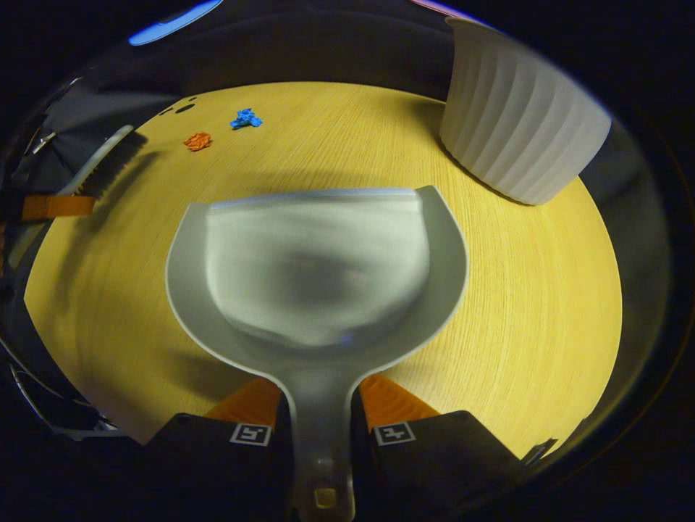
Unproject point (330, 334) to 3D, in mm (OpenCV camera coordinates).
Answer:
(-11, 56, 147)

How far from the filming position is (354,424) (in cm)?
7.6

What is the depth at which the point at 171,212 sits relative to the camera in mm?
187

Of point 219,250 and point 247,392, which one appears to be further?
point 219,250

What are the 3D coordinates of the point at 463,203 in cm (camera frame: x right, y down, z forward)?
(11.9, -6.6, 20.8)

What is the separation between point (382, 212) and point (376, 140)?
137mm

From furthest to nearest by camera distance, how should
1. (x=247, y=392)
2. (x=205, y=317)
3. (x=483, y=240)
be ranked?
(x=483, y=240) → (x=205, y=317) → (x=247, y=392)

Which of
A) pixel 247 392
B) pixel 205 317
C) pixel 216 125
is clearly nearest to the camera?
pixel 247 392

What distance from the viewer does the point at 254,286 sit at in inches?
6.20

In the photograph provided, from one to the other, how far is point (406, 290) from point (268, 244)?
0.357ft

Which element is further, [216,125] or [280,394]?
[216,125]

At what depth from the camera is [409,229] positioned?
0.579ft

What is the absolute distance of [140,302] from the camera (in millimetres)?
146

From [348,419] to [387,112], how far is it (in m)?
0.40

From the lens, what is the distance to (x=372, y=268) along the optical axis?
166 millimetres

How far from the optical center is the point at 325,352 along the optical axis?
13.8 cm

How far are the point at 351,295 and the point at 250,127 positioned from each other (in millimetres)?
289

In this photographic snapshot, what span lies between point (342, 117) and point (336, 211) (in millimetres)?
205

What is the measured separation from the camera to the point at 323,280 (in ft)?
0.53

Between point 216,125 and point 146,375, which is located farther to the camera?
point 216,125

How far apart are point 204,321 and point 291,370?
0.220 feet

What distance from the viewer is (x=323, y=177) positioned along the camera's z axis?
20.9 cm

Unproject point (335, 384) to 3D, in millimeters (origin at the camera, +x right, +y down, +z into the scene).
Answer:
(-4, 70, 100)
